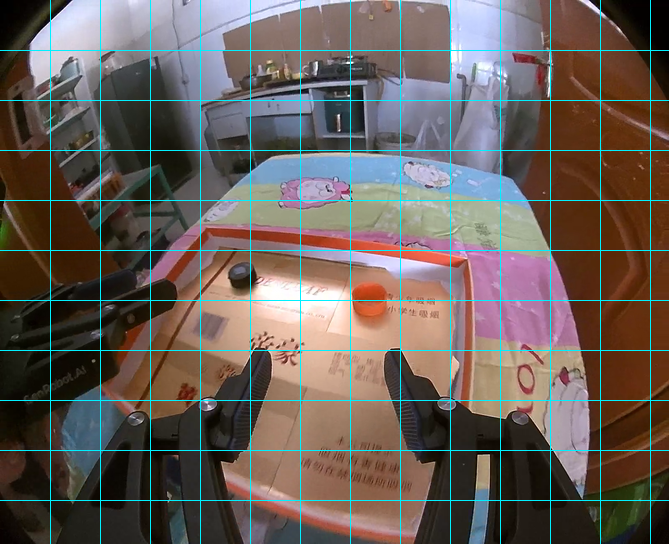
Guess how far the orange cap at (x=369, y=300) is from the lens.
That's 0.223 meters.
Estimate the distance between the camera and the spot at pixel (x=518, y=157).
Maybe 0.978 meters.
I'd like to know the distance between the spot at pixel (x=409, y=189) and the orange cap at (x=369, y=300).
Around 0.232 meters, point to point.
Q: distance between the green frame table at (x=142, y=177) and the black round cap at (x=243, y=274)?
It comes to 1.397 meters.
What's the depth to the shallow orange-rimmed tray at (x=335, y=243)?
It's roughly 0.253 meters from the lens.
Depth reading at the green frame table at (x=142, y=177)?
Approximately 1.071 meters.
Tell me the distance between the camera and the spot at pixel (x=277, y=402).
About 0.178 meters from the camera.
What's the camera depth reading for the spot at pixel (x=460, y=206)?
That's 0.330 meters.
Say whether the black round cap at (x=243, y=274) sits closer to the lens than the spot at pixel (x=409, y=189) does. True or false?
True
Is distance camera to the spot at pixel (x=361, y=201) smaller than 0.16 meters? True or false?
False
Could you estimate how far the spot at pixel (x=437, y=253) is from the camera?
It's roughly 0.221 meters from the lens.
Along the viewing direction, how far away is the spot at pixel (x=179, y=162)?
Roughly 2.149 meters from the viewpoint.
